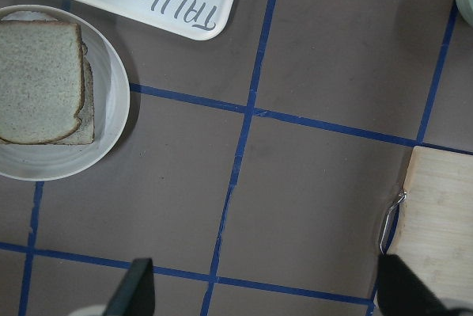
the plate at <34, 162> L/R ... left
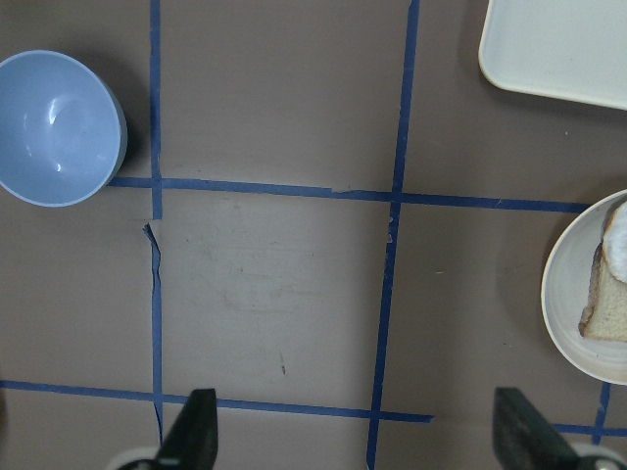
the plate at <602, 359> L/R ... right
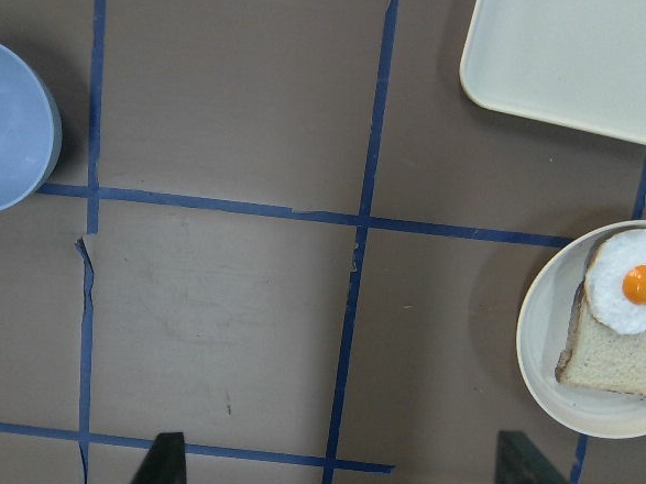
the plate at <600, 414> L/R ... right
